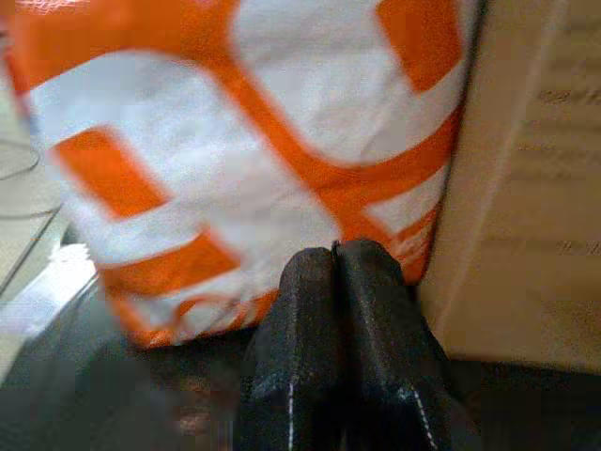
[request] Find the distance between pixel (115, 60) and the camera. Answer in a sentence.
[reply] I'd say 192mm.
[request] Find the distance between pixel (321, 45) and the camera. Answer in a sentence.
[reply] I'd say 198mm.
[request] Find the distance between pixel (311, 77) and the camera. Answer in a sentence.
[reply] I'd say 205mm.
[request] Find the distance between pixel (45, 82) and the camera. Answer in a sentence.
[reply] I'd say 197mm.
